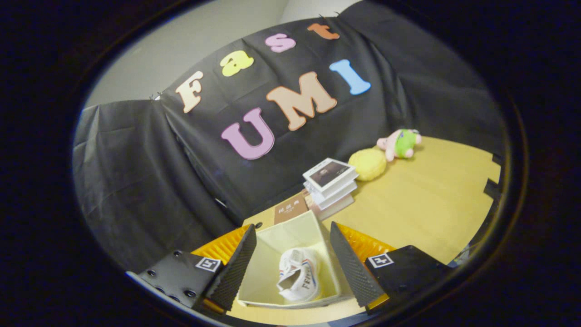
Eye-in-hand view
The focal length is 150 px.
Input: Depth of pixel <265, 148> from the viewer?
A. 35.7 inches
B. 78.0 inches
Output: A
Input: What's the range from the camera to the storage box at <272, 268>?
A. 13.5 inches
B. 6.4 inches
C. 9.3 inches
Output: A
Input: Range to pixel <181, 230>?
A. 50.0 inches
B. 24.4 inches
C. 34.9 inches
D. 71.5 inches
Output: B
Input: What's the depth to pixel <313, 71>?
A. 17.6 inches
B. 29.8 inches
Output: B
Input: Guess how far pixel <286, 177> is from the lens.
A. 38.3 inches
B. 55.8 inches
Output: A
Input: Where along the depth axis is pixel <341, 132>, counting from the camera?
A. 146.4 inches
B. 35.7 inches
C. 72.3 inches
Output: B
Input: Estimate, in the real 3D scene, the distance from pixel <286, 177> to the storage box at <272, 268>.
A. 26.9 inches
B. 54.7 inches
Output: A
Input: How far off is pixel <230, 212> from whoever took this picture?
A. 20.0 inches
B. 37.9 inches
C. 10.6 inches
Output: B
